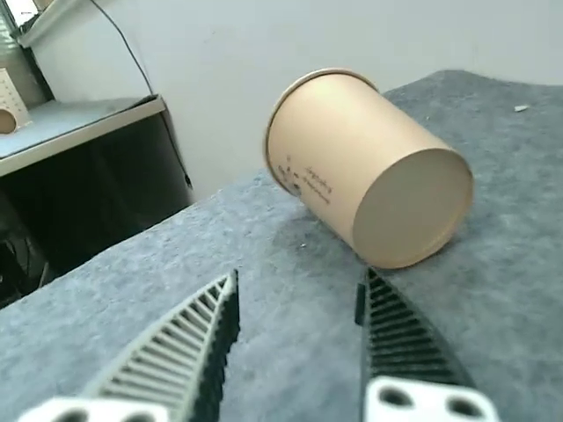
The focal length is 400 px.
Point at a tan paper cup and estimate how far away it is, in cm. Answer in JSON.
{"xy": [374, 175], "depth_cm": 13.8}
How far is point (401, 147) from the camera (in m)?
0.140
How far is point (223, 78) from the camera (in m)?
0.554
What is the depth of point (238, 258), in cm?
19.8
